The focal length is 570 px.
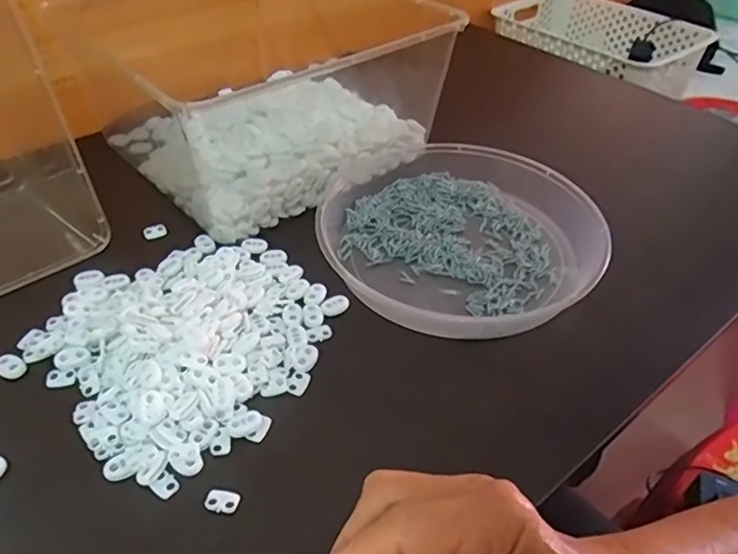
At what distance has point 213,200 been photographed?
0.481m

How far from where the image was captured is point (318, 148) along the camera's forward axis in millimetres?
520

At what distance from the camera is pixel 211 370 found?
0.382 metres

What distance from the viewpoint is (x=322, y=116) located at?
1.843 ft

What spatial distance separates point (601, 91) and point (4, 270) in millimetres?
758

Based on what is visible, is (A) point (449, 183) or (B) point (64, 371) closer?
(B) point (64, 371)

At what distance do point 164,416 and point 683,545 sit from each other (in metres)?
0.293

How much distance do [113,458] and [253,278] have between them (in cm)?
16.8

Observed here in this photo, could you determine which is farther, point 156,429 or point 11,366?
point 11,366

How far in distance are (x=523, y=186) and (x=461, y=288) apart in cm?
14.5

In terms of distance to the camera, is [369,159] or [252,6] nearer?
[369,159]

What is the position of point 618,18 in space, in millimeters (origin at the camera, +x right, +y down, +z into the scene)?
(439, -454, 1006)

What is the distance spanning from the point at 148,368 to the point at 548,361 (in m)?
0.278

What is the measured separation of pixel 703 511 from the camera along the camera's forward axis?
29.3cm

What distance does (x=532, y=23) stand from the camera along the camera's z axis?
1062mm

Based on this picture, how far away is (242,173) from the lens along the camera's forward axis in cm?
50.3

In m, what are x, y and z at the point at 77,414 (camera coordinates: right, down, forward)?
(-0.188, 0.089, 0.370)

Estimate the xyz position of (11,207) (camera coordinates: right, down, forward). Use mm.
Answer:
(-349, -68, 559)

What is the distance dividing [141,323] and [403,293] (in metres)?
0.199

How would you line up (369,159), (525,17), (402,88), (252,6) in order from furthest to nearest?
1. (525,17)
2. (252,6)
3. (402,88)
4. (369,159)

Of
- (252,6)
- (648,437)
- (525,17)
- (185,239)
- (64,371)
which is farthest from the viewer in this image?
(648,437)

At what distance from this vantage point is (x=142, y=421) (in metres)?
0.354

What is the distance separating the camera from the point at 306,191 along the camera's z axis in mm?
521
